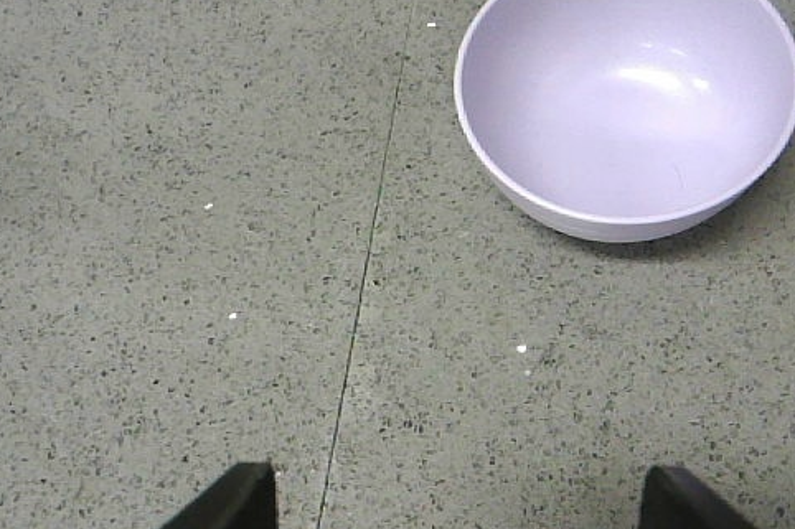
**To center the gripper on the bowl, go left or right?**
Confirmed: right.

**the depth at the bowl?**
Depth: 0.376 m.

